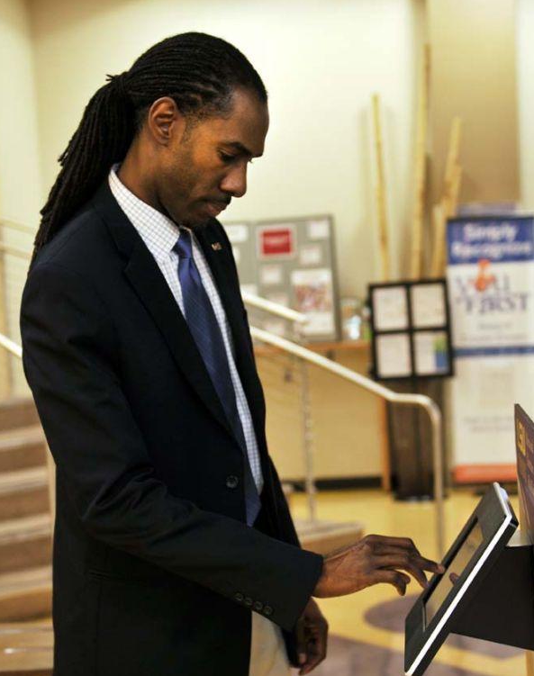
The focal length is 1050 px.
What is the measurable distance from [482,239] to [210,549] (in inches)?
216

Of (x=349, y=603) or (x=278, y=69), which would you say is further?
(x=278, y=69)

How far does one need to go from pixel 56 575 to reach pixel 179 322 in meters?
0.43

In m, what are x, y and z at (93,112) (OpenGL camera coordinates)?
(-0.26, 0.34, -1.56)

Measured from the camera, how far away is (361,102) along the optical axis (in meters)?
7.37

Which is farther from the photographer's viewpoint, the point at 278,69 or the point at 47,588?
the point at 278,69

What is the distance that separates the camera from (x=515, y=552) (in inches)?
52.1

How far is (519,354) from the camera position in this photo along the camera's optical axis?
263 inches

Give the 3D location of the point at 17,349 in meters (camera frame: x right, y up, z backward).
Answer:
(-0.98, -0.05, -4.16)

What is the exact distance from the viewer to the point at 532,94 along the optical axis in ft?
23.6

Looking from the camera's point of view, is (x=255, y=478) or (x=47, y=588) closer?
(x=255, y=478)

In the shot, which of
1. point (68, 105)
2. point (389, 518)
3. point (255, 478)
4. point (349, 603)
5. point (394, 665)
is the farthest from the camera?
point (68, 105)

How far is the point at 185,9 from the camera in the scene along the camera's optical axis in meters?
7.54

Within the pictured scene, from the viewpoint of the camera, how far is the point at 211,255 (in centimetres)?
173

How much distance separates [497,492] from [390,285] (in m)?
5.50

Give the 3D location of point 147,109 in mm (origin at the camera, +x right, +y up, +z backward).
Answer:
(-172, 328, -1512)

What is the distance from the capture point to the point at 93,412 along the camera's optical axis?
1365 mm

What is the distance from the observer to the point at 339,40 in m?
7.40

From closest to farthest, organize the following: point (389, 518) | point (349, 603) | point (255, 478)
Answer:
point (255, 478)
point (349, 603)
point (389, 518)

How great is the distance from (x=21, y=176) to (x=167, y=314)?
610 cm

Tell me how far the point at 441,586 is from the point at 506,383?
540cm

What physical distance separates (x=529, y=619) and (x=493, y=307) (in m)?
5.44

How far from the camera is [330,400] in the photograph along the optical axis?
7.45 meters
